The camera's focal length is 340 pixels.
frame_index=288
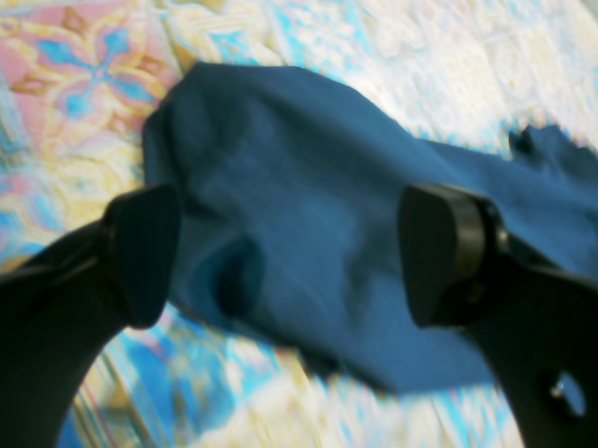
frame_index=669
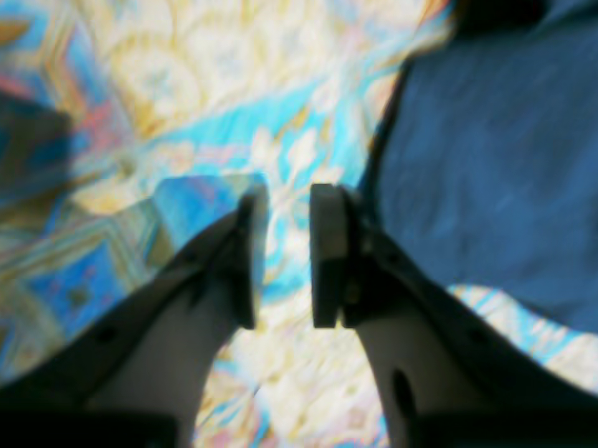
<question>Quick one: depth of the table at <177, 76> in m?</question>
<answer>0.128 m or so.</answer>
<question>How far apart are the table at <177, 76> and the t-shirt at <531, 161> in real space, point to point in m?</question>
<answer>About 0.203 m, straight-line.</answer>
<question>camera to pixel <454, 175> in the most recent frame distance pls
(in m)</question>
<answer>Its depth is about 0.188 m.</answer>
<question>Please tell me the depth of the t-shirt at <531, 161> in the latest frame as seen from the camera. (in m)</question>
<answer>The depth is 0.205 m.</answer>
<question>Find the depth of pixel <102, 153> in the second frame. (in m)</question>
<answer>Roughly 0.125 m.</answer>
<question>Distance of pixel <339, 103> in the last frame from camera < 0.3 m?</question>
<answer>yes</answer>
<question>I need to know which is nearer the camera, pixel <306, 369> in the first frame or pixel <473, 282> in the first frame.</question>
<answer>Closer: pixel <473, 282> in the first frame</answer>
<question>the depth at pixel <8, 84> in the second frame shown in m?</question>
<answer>Depth: 0.110 m.</answer>
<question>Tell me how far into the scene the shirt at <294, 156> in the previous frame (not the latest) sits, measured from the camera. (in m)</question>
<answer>I'd say 0.216 m.</answer>
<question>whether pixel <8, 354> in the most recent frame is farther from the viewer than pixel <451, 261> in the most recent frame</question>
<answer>no</answer>
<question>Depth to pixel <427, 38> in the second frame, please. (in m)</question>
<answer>It's roughly 0.162 m from the lens.</answer>
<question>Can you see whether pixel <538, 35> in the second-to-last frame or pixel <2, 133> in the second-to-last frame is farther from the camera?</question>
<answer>Pixel <538, 35> in the second-to-last frame.</answer>
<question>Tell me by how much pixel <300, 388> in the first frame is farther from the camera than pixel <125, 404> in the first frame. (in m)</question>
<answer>0.047 m behind.</answer>
